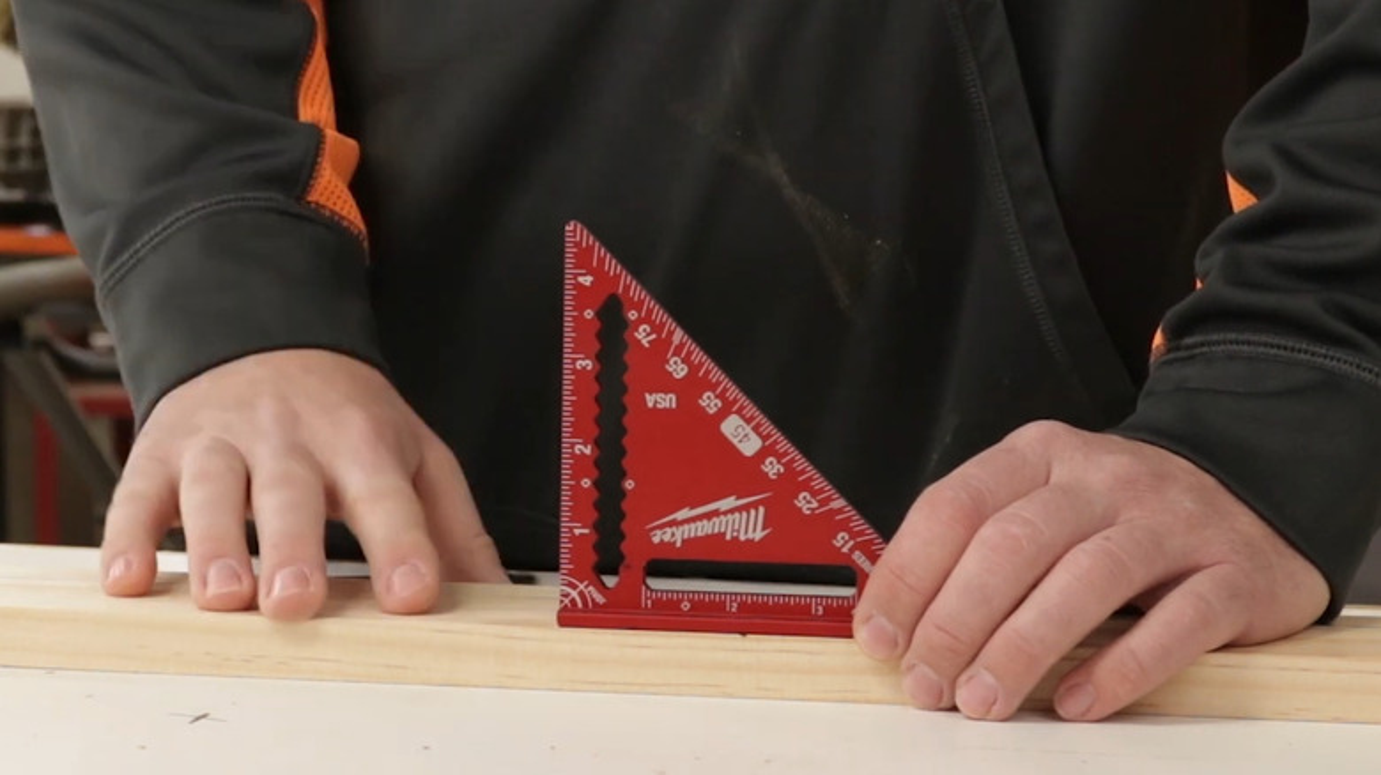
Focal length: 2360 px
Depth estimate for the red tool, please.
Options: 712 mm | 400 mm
712 mm

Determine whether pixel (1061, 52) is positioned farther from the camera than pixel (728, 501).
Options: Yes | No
Yes

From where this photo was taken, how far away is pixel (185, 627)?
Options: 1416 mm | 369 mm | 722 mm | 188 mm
722 mm

